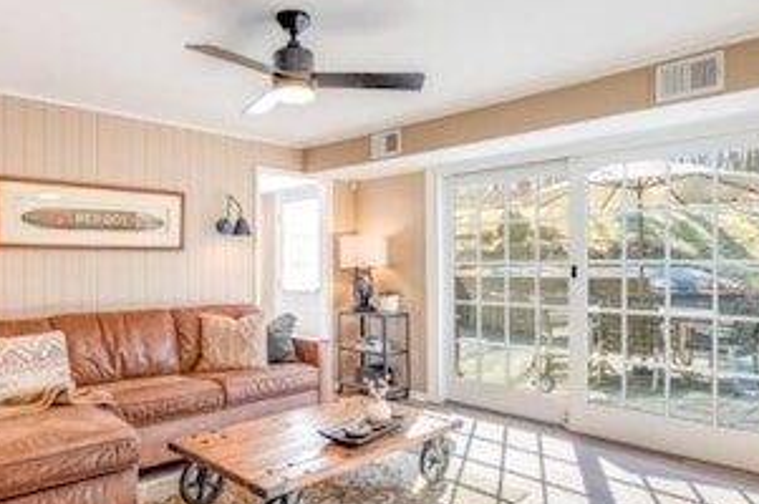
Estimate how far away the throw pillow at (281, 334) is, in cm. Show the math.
Edge pixels: (282, 313), (280, 363)
Real size ≈ 37.4 cm
Size in pixels = √((282 - 280)² + (363 - 313)²) = 50 px
Focal length ≈ 600 px
Distance = focal length · real size / size in pixels = 600 · 37.4 / 50 = 448.8 cm
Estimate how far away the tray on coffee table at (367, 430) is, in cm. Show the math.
Edge pixels: (328, 440), (403, 416)
Real size ≈ 37.6 cm
Size in pixels = √((403 - 328)² + (440 - 416)²) = 79 px
Distance = focal length · real size / size in pixels = 600 · 37.6 / 79 = 285.6 cm
